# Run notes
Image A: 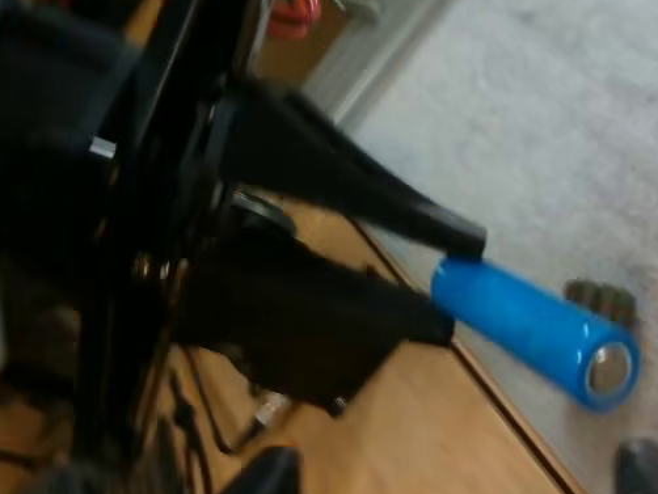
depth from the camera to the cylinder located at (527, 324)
The camera is 18 cm from the cylinder located at (527, 324).

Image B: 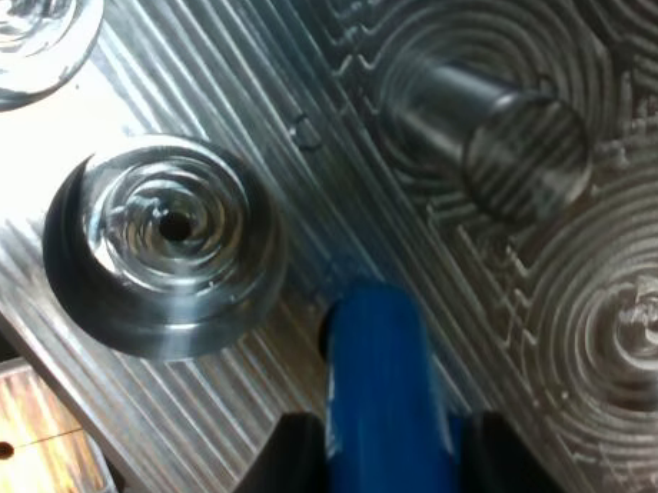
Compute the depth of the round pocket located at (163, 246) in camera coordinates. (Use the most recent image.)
That's 16 cm.

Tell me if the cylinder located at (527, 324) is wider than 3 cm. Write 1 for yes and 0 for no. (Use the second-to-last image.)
0

